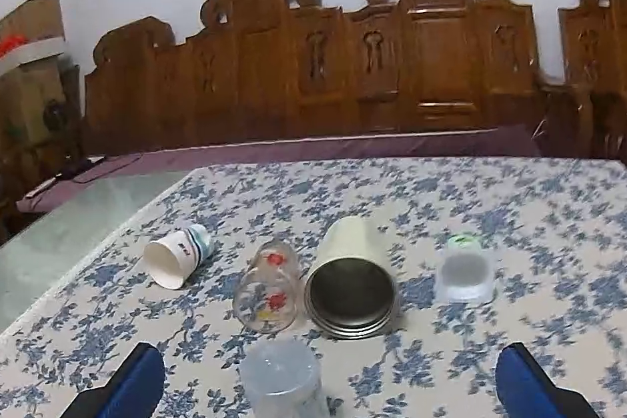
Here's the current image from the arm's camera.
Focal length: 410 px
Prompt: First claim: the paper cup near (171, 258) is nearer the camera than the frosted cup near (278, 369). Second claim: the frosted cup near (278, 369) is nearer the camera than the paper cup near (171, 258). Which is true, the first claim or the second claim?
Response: The second claim

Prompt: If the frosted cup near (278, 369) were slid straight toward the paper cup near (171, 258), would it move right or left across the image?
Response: Left

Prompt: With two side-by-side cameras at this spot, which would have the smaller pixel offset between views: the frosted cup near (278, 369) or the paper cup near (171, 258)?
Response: The paper cup

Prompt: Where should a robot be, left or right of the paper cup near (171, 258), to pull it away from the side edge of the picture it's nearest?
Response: Right

